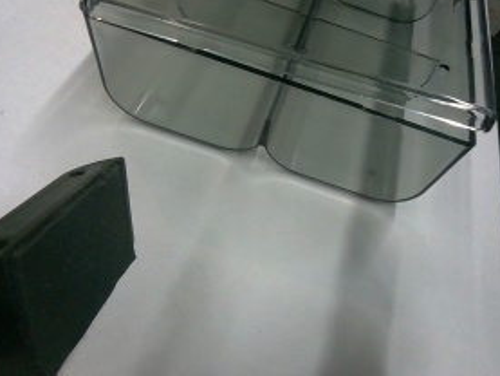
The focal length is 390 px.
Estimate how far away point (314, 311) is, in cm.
12.3
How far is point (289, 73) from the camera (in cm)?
11.4
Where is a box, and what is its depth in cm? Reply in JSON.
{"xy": [289, 60], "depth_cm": 11.4}
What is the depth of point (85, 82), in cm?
15.7
